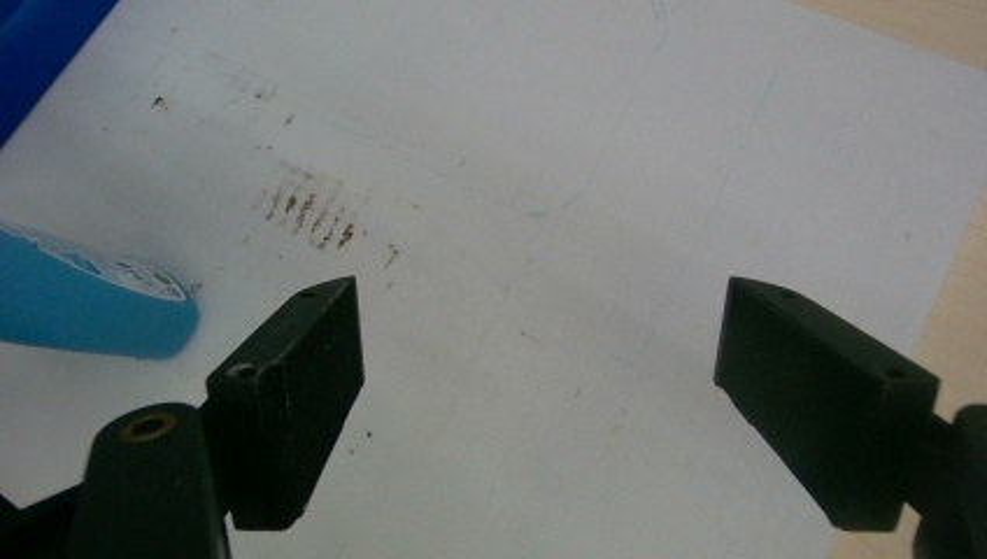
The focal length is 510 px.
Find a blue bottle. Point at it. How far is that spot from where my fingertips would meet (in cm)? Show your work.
Where the fingertips would meet: pixel (532, 308), depth ≈ 11.2 cm
Blue bottle: pixel (87, 301), depth ≈ 23.7 cm
Forward = object depth - fingertip depth = 23.7 - 11.2 = 12.5 cm
Right of the fingertips ≈ -20.0 cm
Down from the fingertips ≈ 0.4 cm
Straight-line distance = √(forward² + right² + down²) = √(12.5² + (-20.0)² + 0.4²) = 23.6 cm
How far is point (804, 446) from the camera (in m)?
0.081
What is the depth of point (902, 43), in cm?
29.8
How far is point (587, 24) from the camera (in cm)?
32.7
